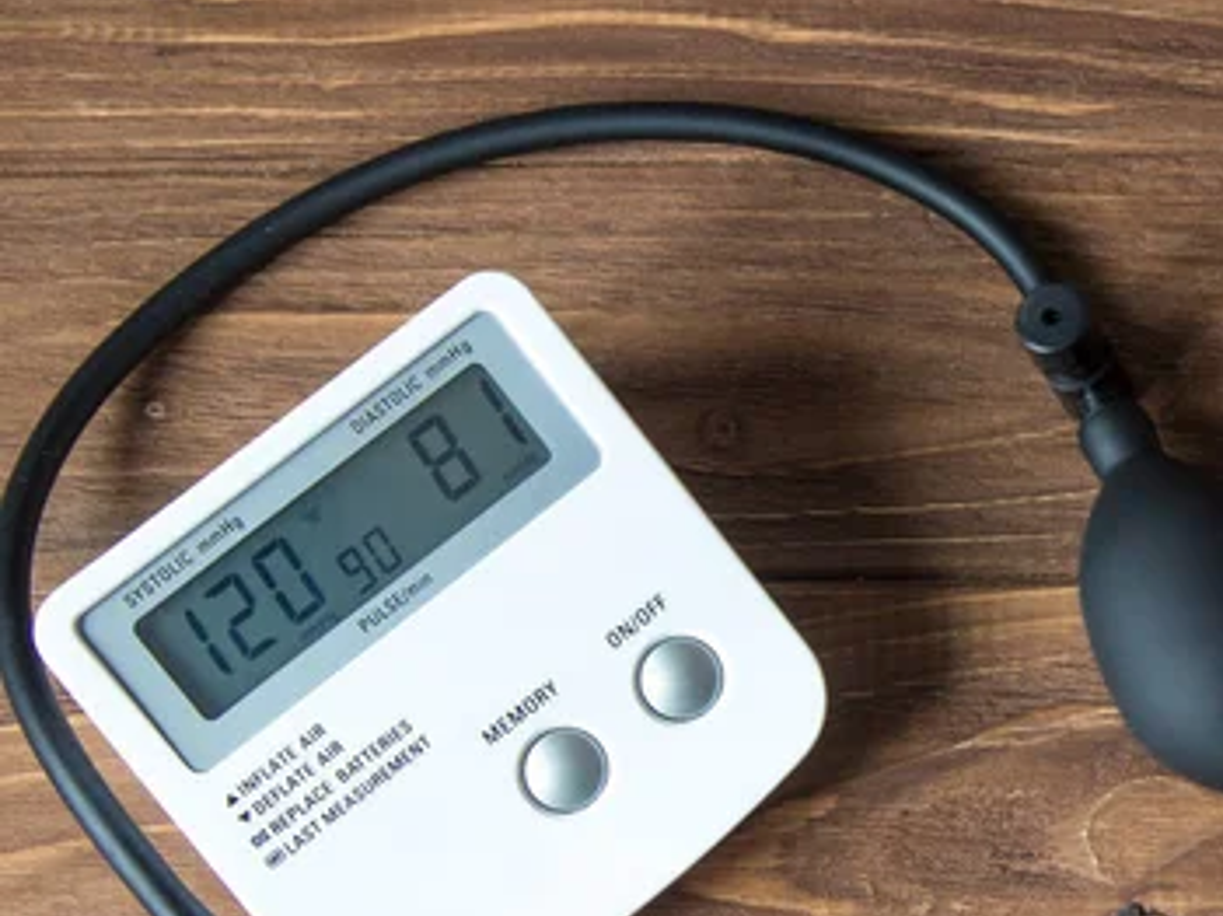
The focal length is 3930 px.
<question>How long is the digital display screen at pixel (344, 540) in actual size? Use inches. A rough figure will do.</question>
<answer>Somewhere around 4 in.</answer>
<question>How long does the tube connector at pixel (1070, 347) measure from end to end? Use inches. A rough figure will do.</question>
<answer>About 1 in, I think.</answer>
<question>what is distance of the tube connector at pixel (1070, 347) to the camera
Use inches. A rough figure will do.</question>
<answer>Looks like 31 in.</answer>
